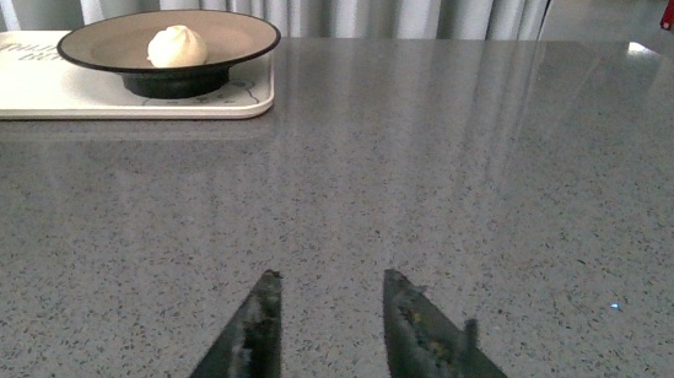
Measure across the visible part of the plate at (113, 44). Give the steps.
Actual span ≈ 19.3 cm
Edges: (59, 54), (264, 54)
Apparent span = 264 - 59 = 205 px
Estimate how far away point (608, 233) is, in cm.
30.8
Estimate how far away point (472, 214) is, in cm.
32.5
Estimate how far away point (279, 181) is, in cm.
36.0
